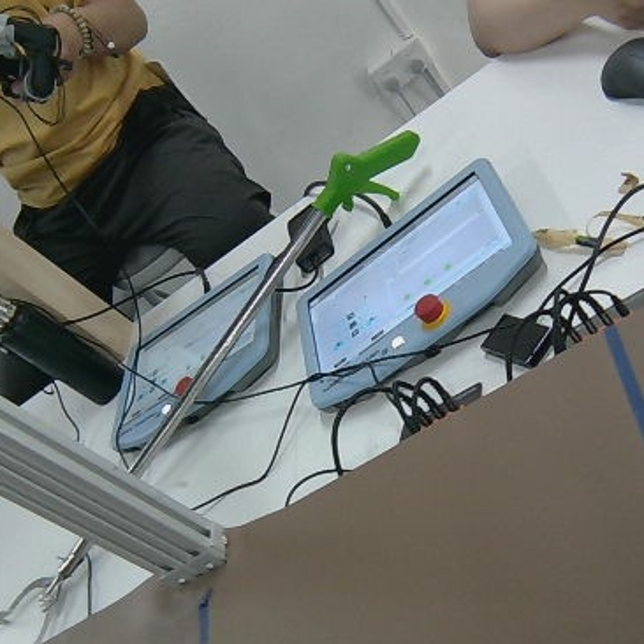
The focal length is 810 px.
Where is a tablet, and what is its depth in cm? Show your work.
Location: (453, 259)
Endpoints: (307, 367), (516, 210)
Apparent span = sqrt((516 - 307)**2 + (367 - 210)**2) = 261 px
Actual span ~ 29.2 cm
Depth = focal length * actual span / apparent span = 810 * 29.2 / 261 = 90.6 cm
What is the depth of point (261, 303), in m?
1.019
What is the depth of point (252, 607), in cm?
65.2
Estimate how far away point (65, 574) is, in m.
1.036
